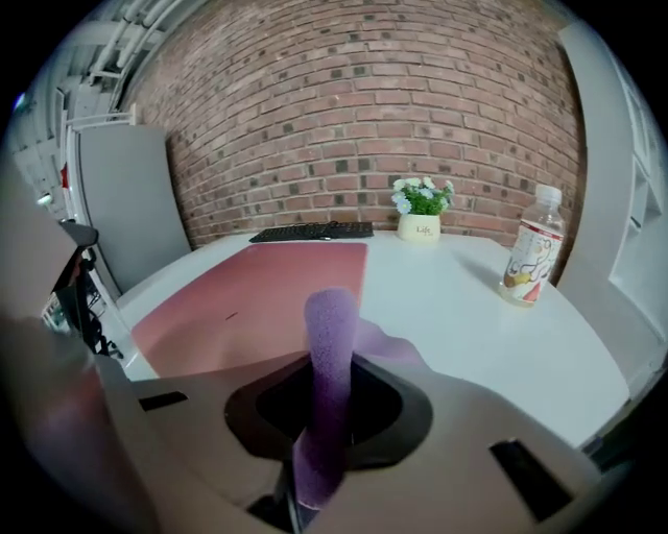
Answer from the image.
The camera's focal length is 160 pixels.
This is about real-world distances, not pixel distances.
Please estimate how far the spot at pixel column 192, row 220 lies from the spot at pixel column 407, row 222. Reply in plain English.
Roughly 1148 millimeters in a straight line.
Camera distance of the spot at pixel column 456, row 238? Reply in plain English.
I'd estimate 441 millimeters.
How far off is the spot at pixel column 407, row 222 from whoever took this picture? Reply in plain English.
The spot at pixel column 407, row 222 sits about 411 millimeters away.
